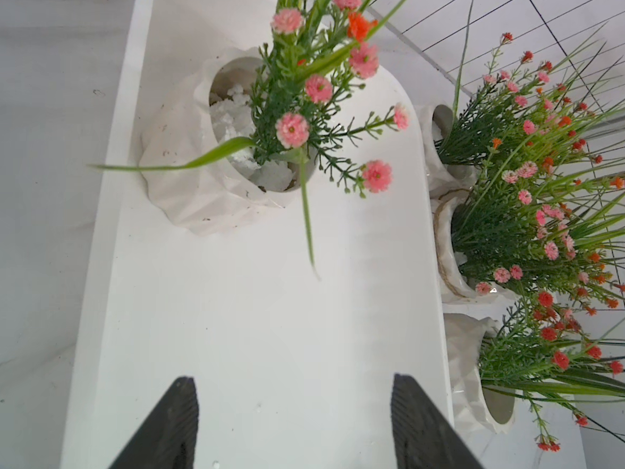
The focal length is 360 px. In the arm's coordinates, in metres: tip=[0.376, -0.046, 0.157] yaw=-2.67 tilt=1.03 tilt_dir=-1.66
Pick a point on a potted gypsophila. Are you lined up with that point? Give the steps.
Potted gypsophila: pixel (261, 102)
Spot straight below the gripper: (121, 358)
Error right in the picture ≈ 0.007 m
Error up in the picture ≈ 0.097 m
Picture right, in the arm's axes = (cos(yaw), sin(yaw)) = (cos(-2.67), sin(-2.67)) = (-0.891, -0.454)
Picture up, in the arm's axes = (-sin(yaw), cos(yaw)) = (0.454, -0.891)
Move = error right × picture right + error up × picture up = 0.007 × (-0.891, -0.454) + 0.097 × (0.454, -0.891) = (0.038, -0.090) m
New position = tip + move = (0.376, -0.046) + (0.038, -0.090) = (0.414, -0.136) m
Length of the move = √(0.038² + (-0.090)²) = 0.098 m
Lined up (within 0.02 m)? 0.098 ≥ 0.02, so no
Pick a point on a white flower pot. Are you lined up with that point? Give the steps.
White flower pot: pixel (484, 410)
Spot straight below the gripper: (121, 358)
Error right in the picture ≈ 0.251 m
Error up in the picture ≈ -0.043 m
Picture right, in the arm's axes = (cos(yaw), sin(yaw)) = (cos(-2.67), sin(-2.67)) = (-0.891, -0.454)
Picture up, in the arm's axes = (-sin(yaw), cos(yaw)) = (0.454, -0.891)
Move = error right × picture right + error up × picture up = 0.251 × (-0.891, -0.454) + (-0.043) × (0.454, -0.891) = (-0.243, -0.076) m
New position = tip + move = (0.376, -0.046) + (-0.243, -0.076) = (0.133, -0.122) m
Length of the move = √((-0.243)² + (-0.076)²) = 0.255 m
Lined up (within 0.02 m)? 0.255 ≥ 0.02, so no
